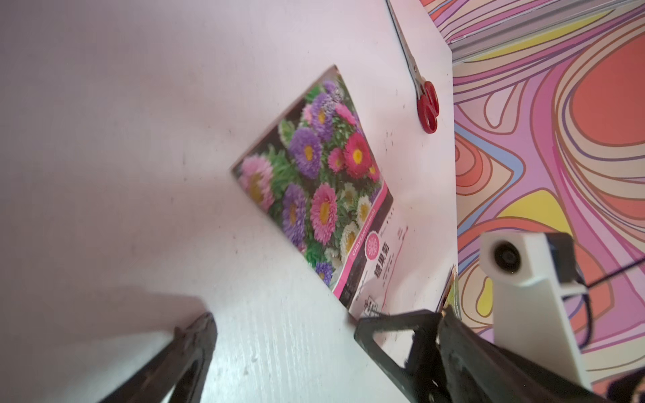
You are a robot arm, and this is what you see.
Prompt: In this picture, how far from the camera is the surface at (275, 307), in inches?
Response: 4.8

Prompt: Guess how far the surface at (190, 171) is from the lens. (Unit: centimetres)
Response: 9.0

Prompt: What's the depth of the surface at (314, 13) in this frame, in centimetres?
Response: 14.5

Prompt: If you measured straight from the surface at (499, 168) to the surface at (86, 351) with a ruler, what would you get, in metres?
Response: 0.615

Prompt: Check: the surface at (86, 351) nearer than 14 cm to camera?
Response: yep

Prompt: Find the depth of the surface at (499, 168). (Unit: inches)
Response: 18.8

